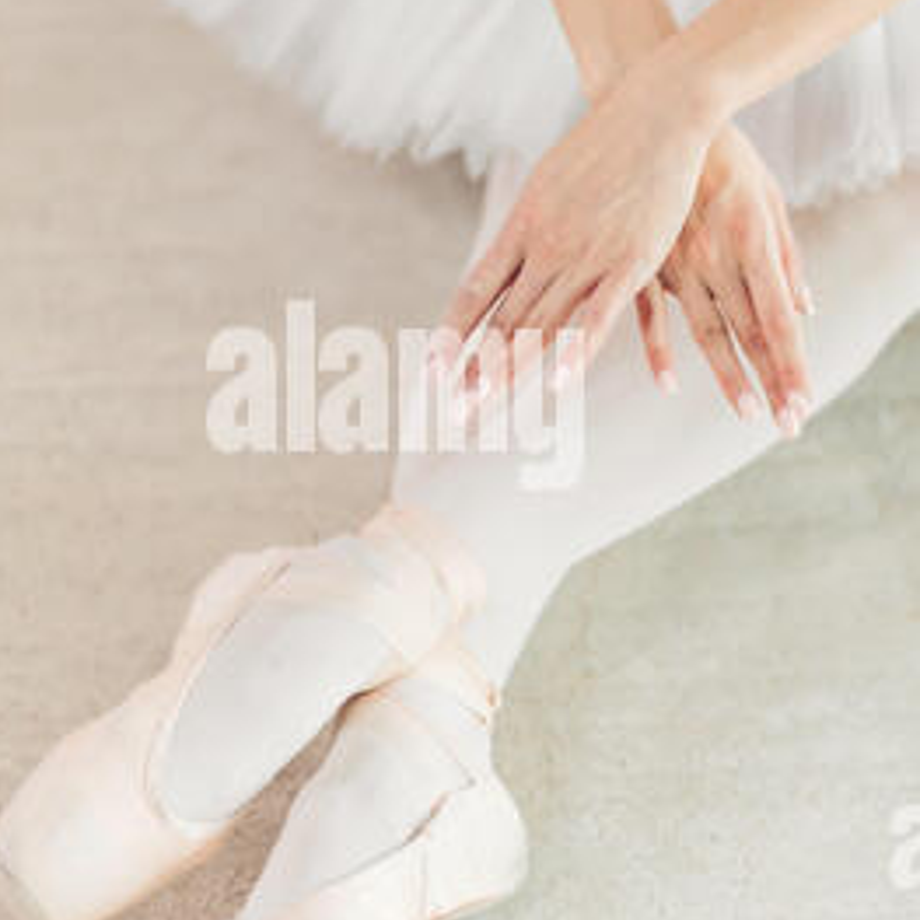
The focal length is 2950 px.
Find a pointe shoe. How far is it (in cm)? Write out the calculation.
Pixel: (120, 753)
Edge pixels: (5, 900), (432, 522)
Apparent size = √((432 - 5)² + (900 - 522)²) = 570 px
Actual size ≈ 25.0 cm
Depth = focal length × actual size / apparent size = 2950 × 25.0 / 570 = 129.4 cm
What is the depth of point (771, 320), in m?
1.285
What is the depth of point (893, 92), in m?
1.389
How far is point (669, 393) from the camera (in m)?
1.327
